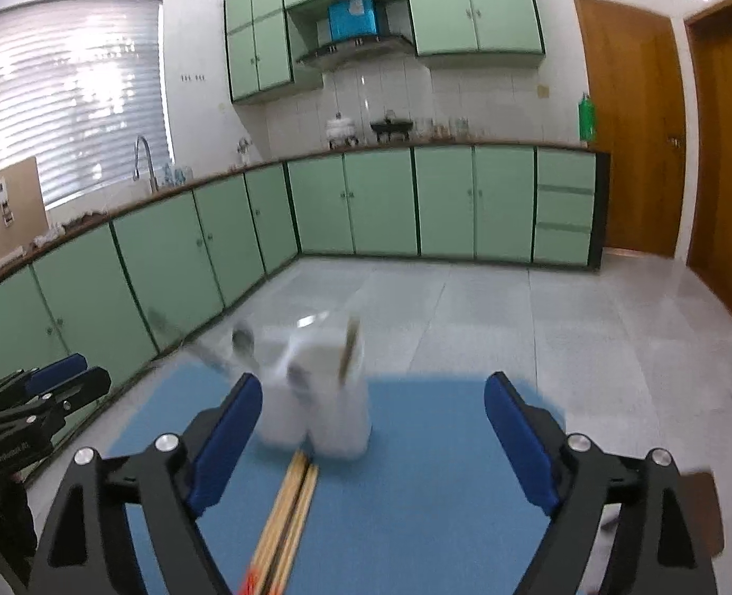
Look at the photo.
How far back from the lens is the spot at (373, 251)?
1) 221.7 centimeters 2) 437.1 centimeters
1) 221.7 centimeters
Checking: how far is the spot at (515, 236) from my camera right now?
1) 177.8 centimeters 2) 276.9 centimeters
1) 177.8 centimeters
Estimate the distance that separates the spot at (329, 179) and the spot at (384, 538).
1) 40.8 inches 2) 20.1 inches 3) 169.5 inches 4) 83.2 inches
4) 83.2 inches
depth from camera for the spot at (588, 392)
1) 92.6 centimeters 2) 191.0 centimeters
1) 92.6 centimeters
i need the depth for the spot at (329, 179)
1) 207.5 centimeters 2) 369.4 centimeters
1) 207.5 centimeters
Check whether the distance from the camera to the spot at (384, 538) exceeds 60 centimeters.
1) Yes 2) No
2) No
